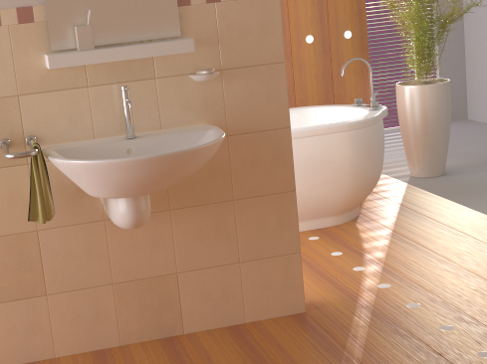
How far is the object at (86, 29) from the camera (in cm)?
329.2
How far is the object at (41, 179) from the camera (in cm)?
325.6
